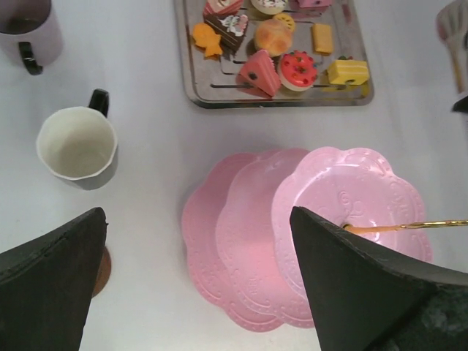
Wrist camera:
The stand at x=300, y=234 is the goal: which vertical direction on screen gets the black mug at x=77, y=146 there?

down

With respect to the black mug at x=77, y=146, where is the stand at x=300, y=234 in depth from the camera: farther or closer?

closer

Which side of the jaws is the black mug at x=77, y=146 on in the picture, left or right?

left

